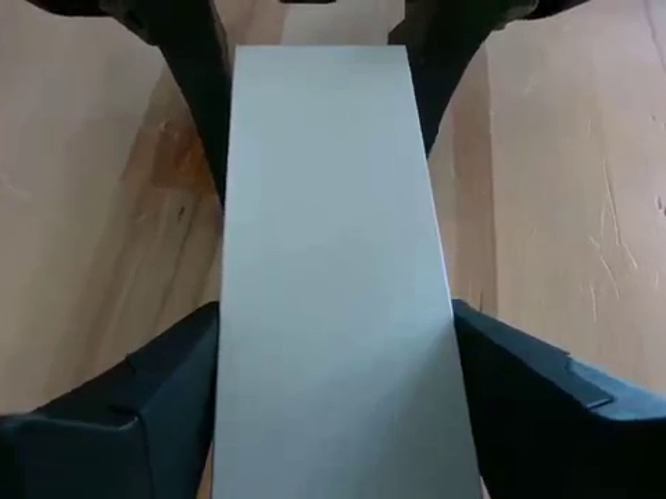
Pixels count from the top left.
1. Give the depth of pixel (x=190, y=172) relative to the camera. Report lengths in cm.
~15.8 cm.
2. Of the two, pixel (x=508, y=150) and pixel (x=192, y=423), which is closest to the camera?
Pixel (x=192, y=423).
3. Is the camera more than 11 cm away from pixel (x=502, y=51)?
Yep.
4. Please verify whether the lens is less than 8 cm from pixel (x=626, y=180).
Nope.
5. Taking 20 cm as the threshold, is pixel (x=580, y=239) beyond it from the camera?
Nope.
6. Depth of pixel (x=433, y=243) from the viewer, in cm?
~10.5 cm.
